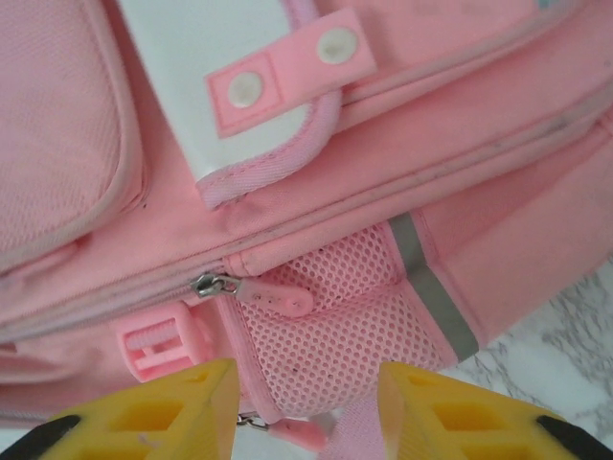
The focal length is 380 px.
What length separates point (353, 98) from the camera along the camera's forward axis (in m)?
0.124

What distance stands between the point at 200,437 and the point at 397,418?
3.8 centimetres

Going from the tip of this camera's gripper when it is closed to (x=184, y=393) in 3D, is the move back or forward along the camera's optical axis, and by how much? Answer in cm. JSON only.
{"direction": "back", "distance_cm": 2.1}

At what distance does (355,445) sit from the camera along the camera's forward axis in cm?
17.4

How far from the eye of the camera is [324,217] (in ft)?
0.425

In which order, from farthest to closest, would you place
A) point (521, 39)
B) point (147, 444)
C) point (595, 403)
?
1. point (595, 403)
2. point (521, 39)
3. point (147, 444)

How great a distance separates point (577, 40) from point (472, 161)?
51 mm

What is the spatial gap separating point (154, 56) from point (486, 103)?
0.118 meters

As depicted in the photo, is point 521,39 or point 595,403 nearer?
point 521,39

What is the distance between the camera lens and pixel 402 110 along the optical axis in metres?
0.130

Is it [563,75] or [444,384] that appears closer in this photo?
[444,384]

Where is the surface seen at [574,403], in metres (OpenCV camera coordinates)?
(0.113, 0.072, 0.158)

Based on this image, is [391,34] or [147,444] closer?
[147,444]

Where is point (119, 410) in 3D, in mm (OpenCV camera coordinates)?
(-34, 32, 67)

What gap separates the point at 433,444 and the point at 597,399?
0.482 feet

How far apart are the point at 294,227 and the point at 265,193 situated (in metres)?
0.015

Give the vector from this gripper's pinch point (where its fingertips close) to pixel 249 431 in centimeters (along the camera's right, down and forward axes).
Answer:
(-2.8, 6.1, 9.0)

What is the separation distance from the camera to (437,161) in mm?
126

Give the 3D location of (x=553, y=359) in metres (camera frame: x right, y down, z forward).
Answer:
(0.106, 0.055, 0.162)

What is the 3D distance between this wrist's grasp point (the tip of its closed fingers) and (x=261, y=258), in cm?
5.0

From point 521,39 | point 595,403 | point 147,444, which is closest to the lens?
point 147,444

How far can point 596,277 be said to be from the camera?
0.163 metres

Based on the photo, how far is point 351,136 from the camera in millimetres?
130

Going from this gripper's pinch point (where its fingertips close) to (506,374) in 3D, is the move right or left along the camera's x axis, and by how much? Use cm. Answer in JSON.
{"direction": "right", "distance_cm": 8.7}

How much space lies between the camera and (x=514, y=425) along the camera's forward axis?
6.2 centimetres

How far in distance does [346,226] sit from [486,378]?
0.331ft

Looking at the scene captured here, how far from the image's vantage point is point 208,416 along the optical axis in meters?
0.069
